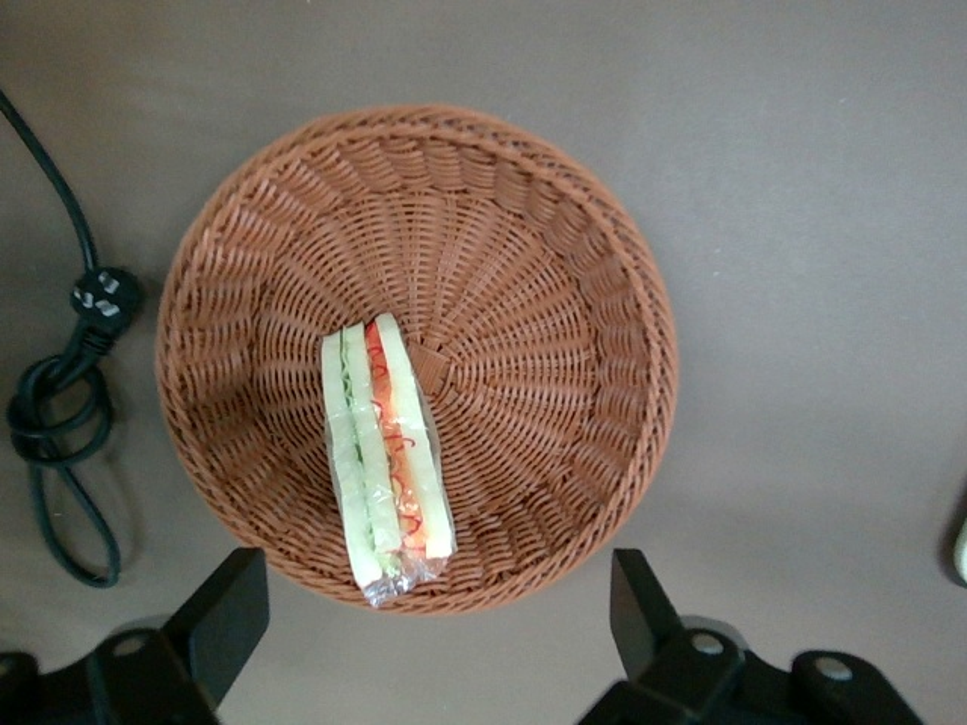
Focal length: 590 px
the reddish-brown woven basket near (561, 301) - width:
290 mm
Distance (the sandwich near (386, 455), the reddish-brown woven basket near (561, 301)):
142 mm
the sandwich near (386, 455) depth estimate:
296 mm
